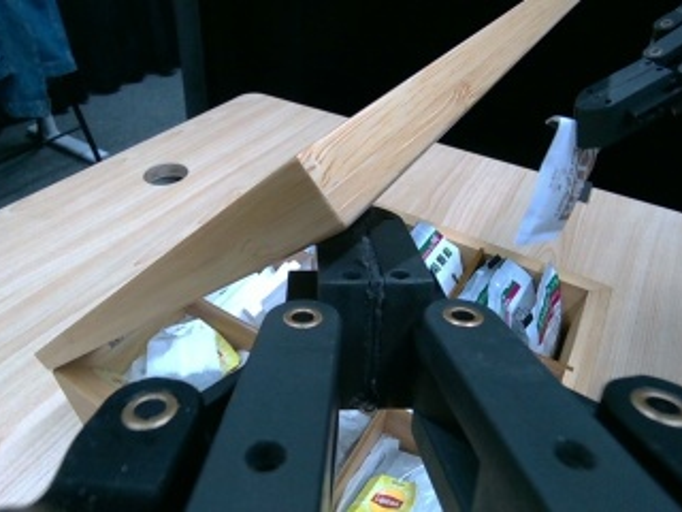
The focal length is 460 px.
the white tea bag packet at (559,186) z-depth - 22.7 cm
distance camera to the spot at (109,86) - 234.9 cm
Euclidean the spot at (670,314)–the spot at (54,372) - 43.2 cm
